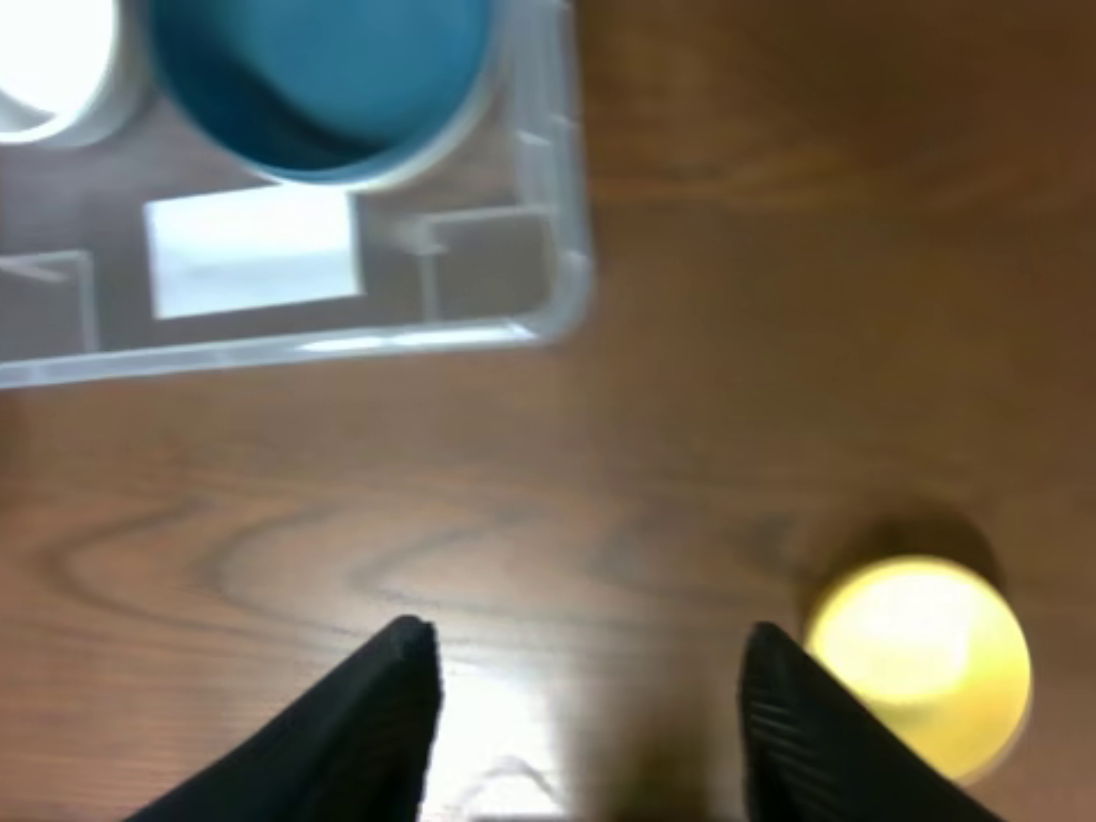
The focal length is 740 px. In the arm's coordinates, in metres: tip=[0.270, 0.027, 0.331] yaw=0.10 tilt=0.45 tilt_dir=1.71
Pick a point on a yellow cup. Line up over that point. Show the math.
Yellow cup: pixel (914, 635)
Spot straight below the gripper: (593, 480)
Gap right in the picture ≈ 0.190 m
Gap up in the picture ≈ -0.088 m
Picture right, in the arm's axes = (cos(yaw), sin(yaw)) = (cos(0.10), sin(0.10)) = (0.995, 0.100)
Picture up, in the arm's axes = (-sin(yaw), cos(yaw)) = (-0.100, 0.995)
Move = gap right × picture right + gap up × picture up = 0.190 × (0.995, 0.100) + (-0.088) × (-0.100, 0.995) = (0.198, -0.069) m
New position = tip + move = (0.270, 0.027) + (0.198, -0.069) = (0.468, -0.042) m
Distance to move = √(0.198² + (-0.069)²) = 0.210 m
Lined up before the move (within 0.02 m)? 0.210 ≥ 0.02, so no
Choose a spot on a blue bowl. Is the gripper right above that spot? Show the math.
Blue bowl: pixel (325, 87)
Spot straight below the gripper: (593, 480)
Gap right in the picture ≈ -0.144 m
Gap up in the picture ≈ 0.211 m
Picture right, in the arm's axes = (cos(yaw), sin(yaw)) = (cos(0.10), sin(0.10)) = (0.995, 0.100)
Picture up, in the arm's axes = (-sin(yaw), cos(yaw)) = (-0.100, 0.995)
Move = gap right × picture right + gap up × picture up = -0.144 × (0.995, 0.100) + 0.211 × (-0.100, 0.995) = (-0.164, 0.196) m
New position = tip + move = (0.270, 0.027) + (-0.164, 0.196) = (0.106, 0.223) m
Distance to move = √((-0.164)² + 0.196²) = 0.256 m
Lined up (within 0.02 m)? 0.256 ≥ 0.02, so no
